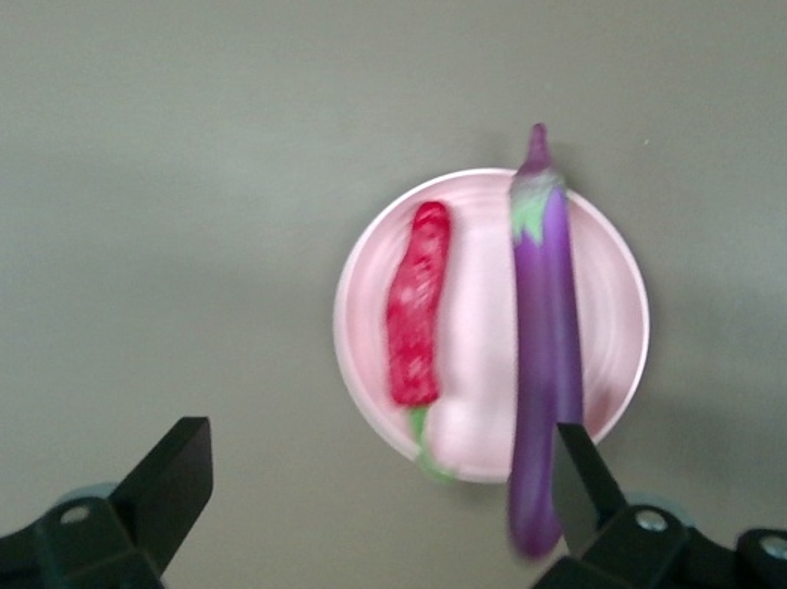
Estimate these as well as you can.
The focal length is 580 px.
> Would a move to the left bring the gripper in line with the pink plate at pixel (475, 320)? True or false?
false
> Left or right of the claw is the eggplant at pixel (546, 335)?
right
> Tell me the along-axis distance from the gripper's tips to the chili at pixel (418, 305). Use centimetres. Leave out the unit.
21.3
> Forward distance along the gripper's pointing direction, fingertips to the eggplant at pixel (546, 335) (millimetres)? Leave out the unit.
163
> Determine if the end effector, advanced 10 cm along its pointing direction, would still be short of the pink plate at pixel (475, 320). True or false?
true
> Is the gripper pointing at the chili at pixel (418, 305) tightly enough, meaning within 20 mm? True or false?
true
